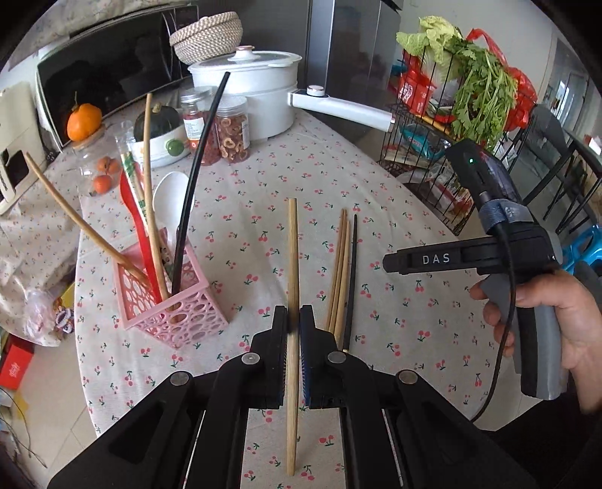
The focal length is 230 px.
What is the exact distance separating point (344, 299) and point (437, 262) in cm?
13.5

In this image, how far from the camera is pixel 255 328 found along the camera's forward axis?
0.237 m

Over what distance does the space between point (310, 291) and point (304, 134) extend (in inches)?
15.01

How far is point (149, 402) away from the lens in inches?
1.91

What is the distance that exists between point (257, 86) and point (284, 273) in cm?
33.0

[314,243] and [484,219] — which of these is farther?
[314,243]

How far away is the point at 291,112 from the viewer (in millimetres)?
431

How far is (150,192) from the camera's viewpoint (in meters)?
0.156

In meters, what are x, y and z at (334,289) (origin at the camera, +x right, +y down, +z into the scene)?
(0.047, 0.041, 0.264)

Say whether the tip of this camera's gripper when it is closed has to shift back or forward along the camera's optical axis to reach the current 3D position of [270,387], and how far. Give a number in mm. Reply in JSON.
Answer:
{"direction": "back", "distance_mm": 68}

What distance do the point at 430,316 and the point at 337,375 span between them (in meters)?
0.236

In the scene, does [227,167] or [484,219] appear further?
[227,167]

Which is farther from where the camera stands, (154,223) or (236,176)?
(236,176)

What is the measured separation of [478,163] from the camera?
0.116 meters

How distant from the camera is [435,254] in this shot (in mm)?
136

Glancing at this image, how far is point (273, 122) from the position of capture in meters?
0.411

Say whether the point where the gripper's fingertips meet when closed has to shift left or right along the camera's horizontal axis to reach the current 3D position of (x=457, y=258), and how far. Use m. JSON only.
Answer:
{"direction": "right", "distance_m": 0.106}

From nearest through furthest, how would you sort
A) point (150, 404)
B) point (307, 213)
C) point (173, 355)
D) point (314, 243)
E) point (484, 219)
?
point (150, 404)
point (484, 219)
point (173, 355)
point (314, 243)
point (307, 213)

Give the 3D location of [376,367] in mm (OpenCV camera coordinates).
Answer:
(87, 120, 211)

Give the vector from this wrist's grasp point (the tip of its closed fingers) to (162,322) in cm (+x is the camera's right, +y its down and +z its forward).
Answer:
(-10.5, 2.0, 2.8)

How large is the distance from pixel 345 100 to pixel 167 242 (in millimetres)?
405

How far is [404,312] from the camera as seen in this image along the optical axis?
24.8cm

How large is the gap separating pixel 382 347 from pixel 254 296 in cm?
15.5

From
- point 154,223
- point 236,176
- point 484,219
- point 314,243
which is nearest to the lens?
point 484,219

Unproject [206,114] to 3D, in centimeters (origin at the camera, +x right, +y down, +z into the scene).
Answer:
(-14.7, -23.4, 31.8)

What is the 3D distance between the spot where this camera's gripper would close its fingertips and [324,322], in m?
0.124

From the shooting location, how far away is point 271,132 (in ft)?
1.415
